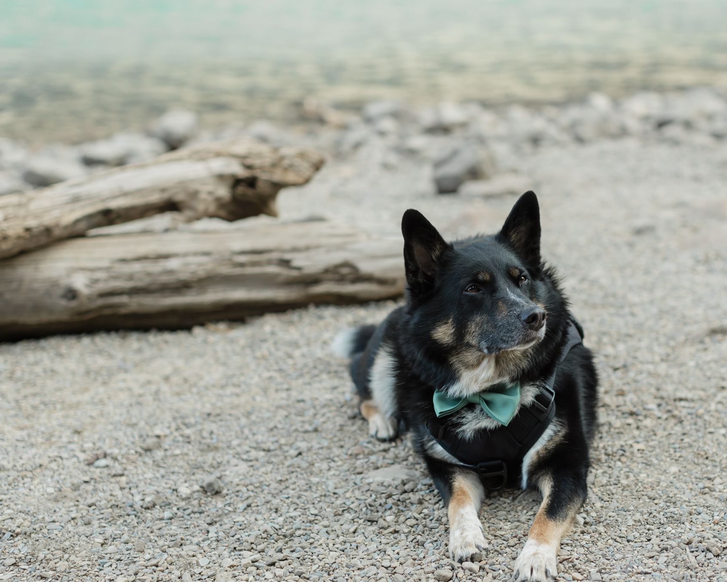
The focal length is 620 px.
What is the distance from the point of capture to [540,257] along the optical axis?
3353mm

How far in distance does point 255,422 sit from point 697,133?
417 inches

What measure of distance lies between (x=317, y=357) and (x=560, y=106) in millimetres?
13894

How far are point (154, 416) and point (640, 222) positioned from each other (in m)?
5.63

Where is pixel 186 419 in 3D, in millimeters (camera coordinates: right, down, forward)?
(-1192, 864, 4138)

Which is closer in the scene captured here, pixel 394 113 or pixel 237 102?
pixel 394 113

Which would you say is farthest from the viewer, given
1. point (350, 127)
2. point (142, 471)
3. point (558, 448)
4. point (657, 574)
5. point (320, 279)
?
point (350, 127)

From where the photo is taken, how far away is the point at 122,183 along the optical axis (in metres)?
5.22

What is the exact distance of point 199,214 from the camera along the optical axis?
5.43 m

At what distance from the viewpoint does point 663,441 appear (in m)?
3.62

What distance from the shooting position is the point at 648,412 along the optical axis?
12.8 ft

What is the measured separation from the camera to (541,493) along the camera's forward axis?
3093 mm

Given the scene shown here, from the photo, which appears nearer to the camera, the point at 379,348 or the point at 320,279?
the point at 379,348

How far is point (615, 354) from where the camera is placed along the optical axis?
182 inches

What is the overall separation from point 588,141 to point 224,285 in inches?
347

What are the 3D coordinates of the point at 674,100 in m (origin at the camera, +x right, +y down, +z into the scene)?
(7.50, -4.58, 14.98)

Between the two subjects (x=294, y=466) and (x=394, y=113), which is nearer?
(x=294, y=466)

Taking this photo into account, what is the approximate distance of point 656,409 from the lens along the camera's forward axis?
154 inches

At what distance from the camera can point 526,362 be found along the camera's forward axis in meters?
3.12

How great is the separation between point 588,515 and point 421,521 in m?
0.82

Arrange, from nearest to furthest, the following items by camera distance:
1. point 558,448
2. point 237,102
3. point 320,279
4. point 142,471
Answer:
1. point 558,448
2. point 142,471
3. point 320,279
4. point 237,102

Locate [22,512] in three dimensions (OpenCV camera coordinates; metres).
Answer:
(-1.80, 1.17, 3.25)

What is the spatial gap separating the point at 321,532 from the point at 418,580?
0.61 metres
